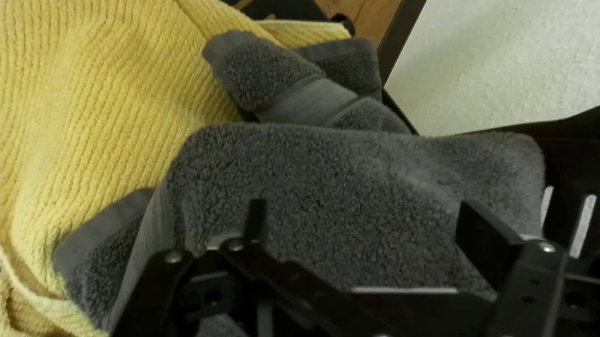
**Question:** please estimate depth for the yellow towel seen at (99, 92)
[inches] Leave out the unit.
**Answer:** 9.4

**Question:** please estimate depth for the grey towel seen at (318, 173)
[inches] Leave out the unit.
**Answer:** 7.9

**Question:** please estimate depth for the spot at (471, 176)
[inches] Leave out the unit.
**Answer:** 8.6

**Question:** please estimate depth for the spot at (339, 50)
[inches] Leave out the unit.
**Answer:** 12.7

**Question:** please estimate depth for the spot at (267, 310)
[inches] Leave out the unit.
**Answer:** 3.8

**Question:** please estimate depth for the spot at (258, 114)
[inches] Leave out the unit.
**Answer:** 9.8

